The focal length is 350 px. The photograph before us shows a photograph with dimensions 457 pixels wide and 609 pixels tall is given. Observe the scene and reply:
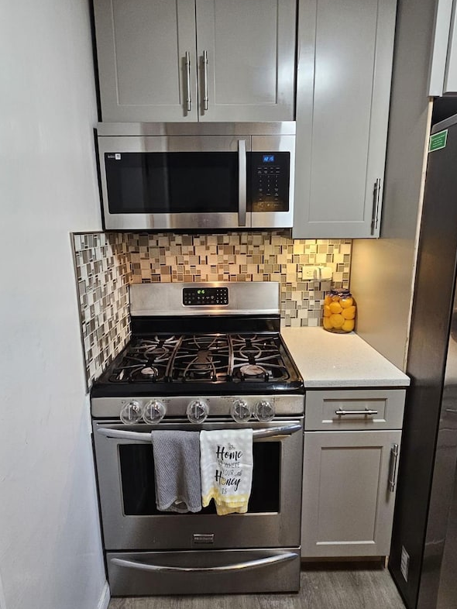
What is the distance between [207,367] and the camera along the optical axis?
1.51 metres

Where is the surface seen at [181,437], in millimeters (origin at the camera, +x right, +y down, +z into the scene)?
(-173, 491, 1323)

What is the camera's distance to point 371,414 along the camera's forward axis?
1410mm

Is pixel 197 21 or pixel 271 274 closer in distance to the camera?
pixel 197 21

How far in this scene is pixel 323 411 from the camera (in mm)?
1406

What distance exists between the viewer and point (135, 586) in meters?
1.51

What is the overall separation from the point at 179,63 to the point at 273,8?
424 mm

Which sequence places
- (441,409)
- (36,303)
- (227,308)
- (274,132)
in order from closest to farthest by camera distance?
(36,303)
(441,409)
(274,132)
(227,308)

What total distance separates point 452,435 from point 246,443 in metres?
0.69

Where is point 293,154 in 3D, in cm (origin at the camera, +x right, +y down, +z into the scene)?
(27, -62, 146)

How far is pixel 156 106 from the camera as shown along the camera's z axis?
4.70 ft

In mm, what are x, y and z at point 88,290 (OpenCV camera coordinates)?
(-528, -52, 1337)

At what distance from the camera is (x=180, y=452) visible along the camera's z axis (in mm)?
1325

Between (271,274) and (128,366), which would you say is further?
(271,274)

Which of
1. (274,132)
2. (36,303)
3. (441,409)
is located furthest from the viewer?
(274,132)

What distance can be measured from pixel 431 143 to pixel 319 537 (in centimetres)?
162

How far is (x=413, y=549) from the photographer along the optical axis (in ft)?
4.58

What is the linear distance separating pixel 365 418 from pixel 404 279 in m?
0.57

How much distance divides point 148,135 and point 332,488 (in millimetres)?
1634

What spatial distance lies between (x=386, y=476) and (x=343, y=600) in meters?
0.56

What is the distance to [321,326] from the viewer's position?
6.54 feet

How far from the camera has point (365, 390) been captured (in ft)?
4.57

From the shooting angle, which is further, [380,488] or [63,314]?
[380,488]
